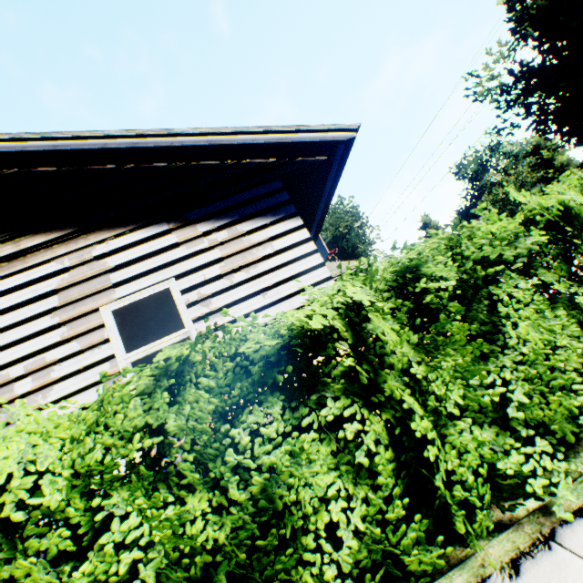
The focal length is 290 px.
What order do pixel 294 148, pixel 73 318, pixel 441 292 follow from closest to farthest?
pixel 441 292
pixel 73 318
pixel 294 148

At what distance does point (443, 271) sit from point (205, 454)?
2.34m

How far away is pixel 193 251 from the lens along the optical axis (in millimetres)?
4277

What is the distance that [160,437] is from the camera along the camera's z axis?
1.97m

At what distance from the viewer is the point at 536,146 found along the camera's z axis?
45.1 metres

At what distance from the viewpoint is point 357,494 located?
80.8 inches

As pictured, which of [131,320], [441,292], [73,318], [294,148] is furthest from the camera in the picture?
[131,320]

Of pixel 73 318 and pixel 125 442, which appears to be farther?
pixel 73 318

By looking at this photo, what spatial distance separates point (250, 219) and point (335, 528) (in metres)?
3.81

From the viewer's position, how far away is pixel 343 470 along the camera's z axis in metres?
2.12

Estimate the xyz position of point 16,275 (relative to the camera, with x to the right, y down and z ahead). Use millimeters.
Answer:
(-3756, -218, 3986)

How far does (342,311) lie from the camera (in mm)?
2395

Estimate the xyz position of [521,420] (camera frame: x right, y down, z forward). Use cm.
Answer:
(192, 108, 244)

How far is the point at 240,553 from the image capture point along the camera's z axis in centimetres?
176

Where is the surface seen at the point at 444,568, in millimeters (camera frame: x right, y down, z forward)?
(1126, 2046, 2150)

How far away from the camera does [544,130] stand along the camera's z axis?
4504mm

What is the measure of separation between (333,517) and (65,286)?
4.27 meters

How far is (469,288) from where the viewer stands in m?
2.64

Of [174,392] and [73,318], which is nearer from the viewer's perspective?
[174,392]

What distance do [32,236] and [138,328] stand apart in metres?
3.71

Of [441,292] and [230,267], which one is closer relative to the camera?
[441,292]

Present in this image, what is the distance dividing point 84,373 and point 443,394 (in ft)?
13.5

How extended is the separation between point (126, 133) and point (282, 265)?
111 inches
